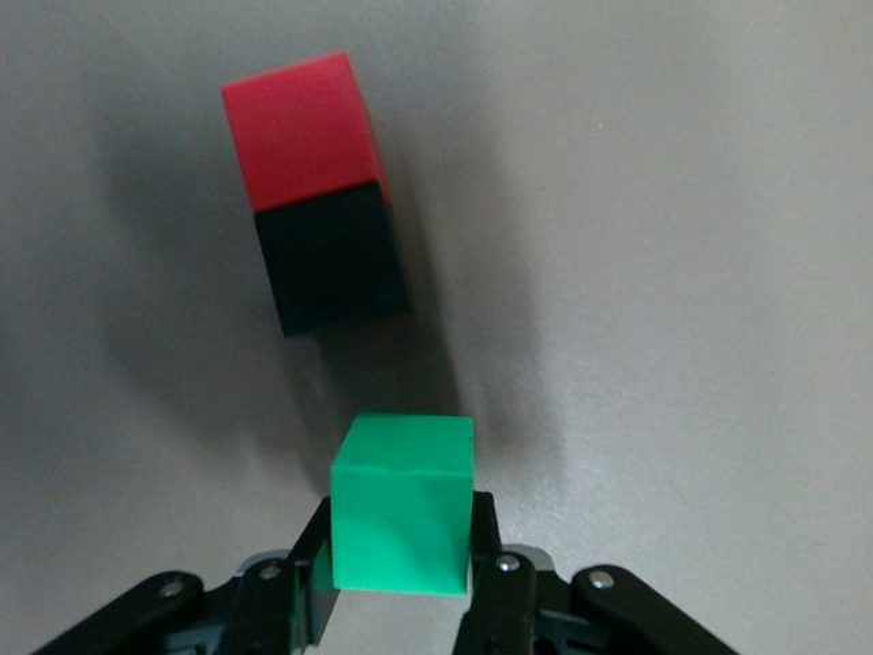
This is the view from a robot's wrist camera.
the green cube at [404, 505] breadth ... 0.03 meters.
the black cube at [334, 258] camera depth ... 0.13 meters.
